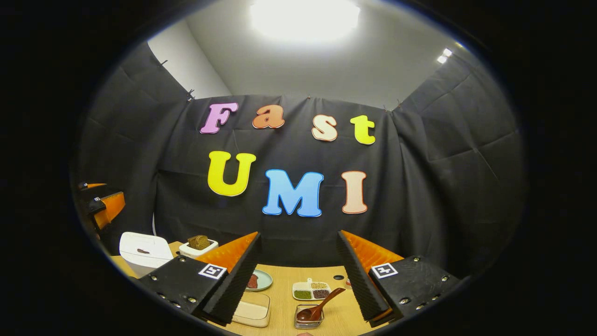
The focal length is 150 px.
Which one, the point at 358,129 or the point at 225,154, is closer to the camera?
the point at 225,154

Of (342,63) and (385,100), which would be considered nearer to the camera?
(342,63)

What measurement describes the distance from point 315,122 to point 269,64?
173.9cm

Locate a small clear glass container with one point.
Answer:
(309, 317)

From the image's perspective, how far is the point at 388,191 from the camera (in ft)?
2.71

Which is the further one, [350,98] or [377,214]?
[350,98]

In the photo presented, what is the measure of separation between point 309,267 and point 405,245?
55.9 cm

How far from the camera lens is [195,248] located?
44.3 cm

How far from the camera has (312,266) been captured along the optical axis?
732mm

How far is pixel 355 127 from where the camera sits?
1.03 m

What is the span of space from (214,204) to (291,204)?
1.600 feet

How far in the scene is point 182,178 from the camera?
2.649 ft

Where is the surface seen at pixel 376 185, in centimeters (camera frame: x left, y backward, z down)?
(-50.0, -88.9, 10.7)

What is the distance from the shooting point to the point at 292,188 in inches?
34.47

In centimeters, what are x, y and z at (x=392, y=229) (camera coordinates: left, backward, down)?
(-56.2, -71.0, 40.6)

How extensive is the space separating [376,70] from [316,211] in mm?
2319

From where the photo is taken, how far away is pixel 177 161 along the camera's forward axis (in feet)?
2.73

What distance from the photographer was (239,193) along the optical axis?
0.84 meters
